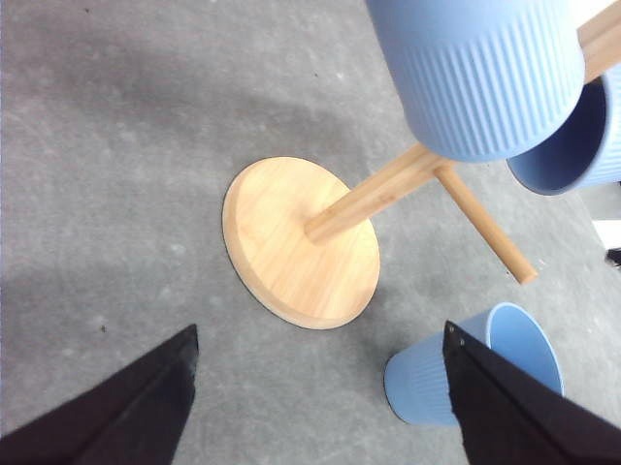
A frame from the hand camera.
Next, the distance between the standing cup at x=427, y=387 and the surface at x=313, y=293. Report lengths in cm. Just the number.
10.7
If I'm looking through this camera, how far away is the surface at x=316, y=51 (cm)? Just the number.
50.5
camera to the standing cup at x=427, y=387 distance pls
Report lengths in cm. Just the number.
31.9
